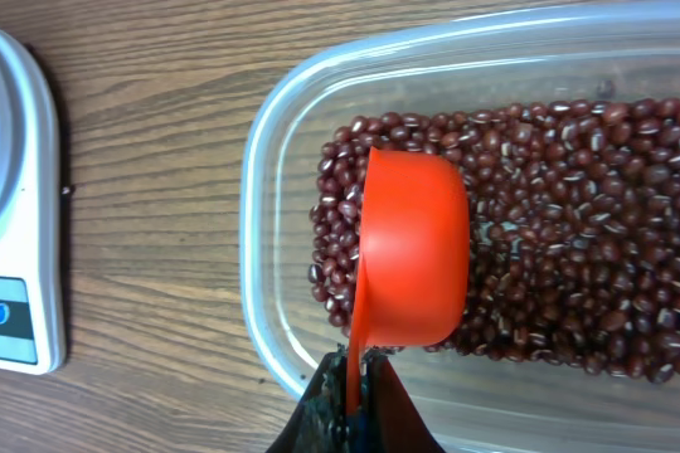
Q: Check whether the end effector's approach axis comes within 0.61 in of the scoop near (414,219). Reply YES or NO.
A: NO
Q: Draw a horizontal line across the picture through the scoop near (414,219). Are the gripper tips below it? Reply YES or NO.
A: YES
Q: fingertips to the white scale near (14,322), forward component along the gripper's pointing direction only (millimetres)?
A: 129
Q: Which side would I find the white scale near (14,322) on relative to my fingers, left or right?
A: left
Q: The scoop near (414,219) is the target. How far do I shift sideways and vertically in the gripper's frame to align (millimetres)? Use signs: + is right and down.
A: (13, -26)
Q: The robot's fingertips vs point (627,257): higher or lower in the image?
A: lower
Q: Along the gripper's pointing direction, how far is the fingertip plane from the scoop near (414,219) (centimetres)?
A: 3
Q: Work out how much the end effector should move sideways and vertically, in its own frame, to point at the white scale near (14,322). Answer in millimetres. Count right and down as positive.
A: (-218, 88)
